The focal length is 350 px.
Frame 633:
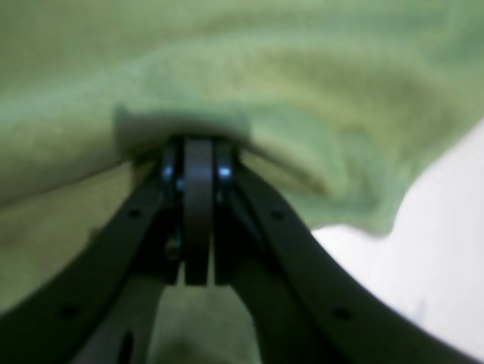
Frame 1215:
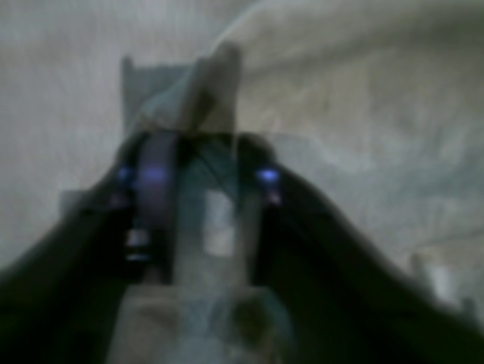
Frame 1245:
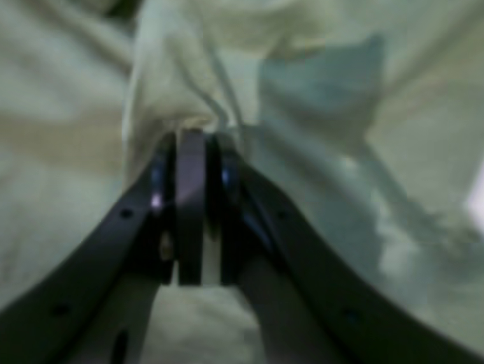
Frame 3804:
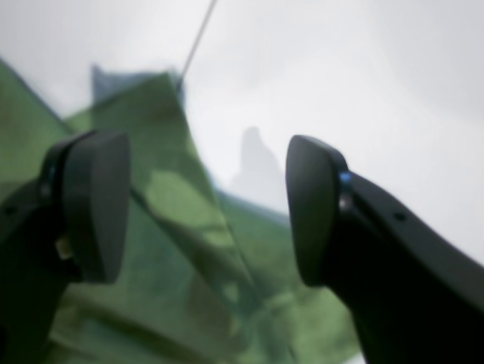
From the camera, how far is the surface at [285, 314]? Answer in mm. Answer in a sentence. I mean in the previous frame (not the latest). I'd estimate 71 millimeters.
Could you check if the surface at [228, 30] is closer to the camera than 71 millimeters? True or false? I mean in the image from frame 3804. False.
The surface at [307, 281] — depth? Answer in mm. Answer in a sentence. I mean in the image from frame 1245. It's 64 millimeters away.
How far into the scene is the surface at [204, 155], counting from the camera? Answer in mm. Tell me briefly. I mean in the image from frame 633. 97 millimeters or so.
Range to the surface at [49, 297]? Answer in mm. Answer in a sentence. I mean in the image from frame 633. It's roughly 57 millimeters from the lens.
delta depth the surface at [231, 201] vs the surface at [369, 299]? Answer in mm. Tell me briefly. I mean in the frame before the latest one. Close to 27 millimeters.
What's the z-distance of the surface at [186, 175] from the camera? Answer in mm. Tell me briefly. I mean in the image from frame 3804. About 151 millimeters from the camera.
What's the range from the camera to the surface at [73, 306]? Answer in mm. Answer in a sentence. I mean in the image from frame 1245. I'd estimate 55 millimeters.
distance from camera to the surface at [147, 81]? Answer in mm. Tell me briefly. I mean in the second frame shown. 103 millimeters.
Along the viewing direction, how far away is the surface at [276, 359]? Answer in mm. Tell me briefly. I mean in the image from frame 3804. Roughly 191 millimeters from the viewpoint.
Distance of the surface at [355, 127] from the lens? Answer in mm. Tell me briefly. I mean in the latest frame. About 157 millimeters from the camera.
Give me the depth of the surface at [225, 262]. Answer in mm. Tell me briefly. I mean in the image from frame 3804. About 170 millimeters.
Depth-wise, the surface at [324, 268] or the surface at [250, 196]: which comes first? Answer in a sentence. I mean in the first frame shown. The surface at [324, 268] is closer to the camera.
